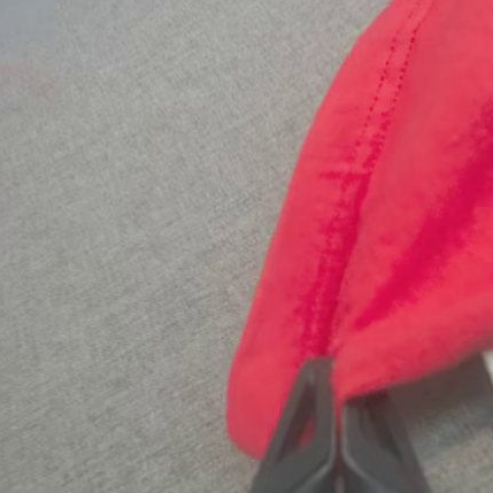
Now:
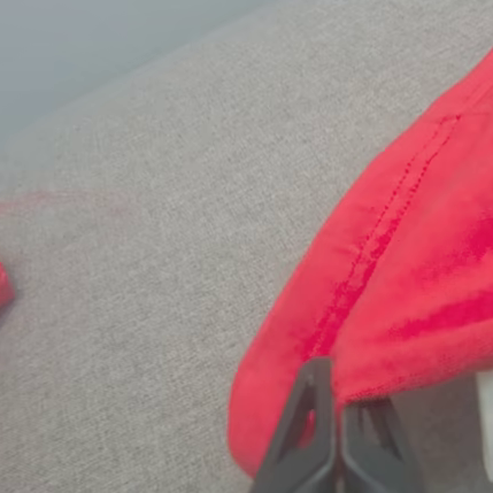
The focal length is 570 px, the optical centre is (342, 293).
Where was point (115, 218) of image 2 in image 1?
[40, 99]
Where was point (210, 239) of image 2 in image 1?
[146, 112]
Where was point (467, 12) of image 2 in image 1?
out of view
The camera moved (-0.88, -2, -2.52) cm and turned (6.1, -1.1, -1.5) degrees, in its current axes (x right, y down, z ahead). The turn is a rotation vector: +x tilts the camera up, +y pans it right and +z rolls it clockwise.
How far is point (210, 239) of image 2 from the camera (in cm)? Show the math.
Match in image 1: (146, 112)
Lens distortion: small
Without the rotation = (146, 112) rotated by (-6.1, 1.1, 1.5) degrees = (167, 173)
Shift in y = 173 - 239 = -66 px
Pixels from centre = 173 - 293 = -120 px
Depth = (focal length * move down - pixels from centre * move ahead) / shift = (570 * (-2) - (-120) * (-2.52)) / (-66) = (-1140 - 302.4) / (-66) = -1442.4 / (-66) = 21.9 cm
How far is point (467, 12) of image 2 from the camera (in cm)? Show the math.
Match in image 1: out of view, so can't triangulate
Estimated depth ≈ 26.2 cm
